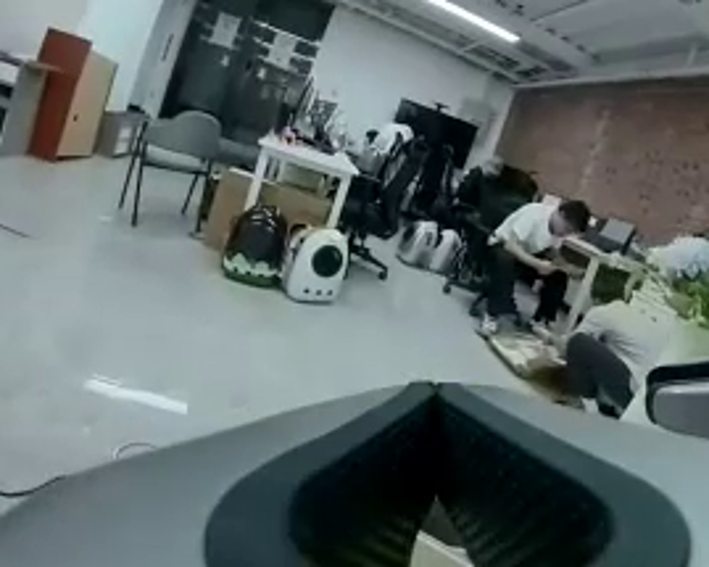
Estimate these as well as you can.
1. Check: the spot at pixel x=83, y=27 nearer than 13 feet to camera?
Yes
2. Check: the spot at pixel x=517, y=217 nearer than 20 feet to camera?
Yes
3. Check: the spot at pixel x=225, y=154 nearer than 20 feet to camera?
Yes
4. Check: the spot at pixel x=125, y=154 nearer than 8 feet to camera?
No
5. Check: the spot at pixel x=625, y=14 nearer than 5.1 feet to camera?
No
